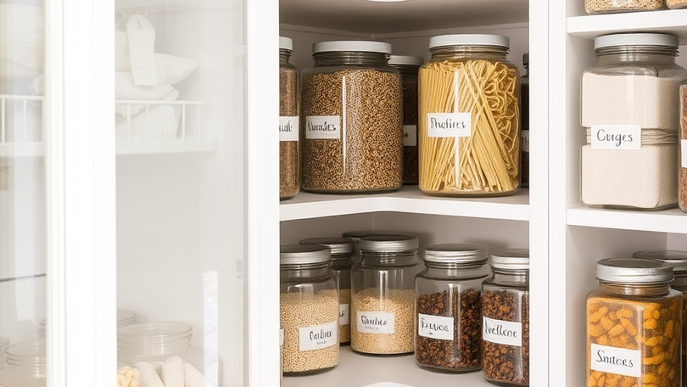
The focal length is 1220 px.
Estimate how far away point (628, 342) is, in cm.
135.9
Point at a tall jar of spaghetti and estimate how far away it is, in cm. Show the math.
Pixel: (468, 117)
Edge pixels: (468, 34), (468, 194)
Span in the image = 194 - 34 = 160 px
Real span ~ 19.6 cm
Depth = focal length * real span / span in the image = 1220 * 19.6 / 160 = 149.4 cm
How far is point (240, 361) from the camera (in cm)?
124.1
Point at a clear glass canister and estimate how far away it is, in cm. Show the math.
Pixel: (631, 122)
Edge pixels: (626, 207), (636, 32)
Span in the image = sqrt((636 - 626)**2 + (207 - 32)**2) = 175 px
Real span ~ 19.5 cm
Depth = focal length * real span / span in the image = 1220 * 19.5 / 175 = 135.9 cm
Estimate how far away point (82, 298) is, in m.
1.077
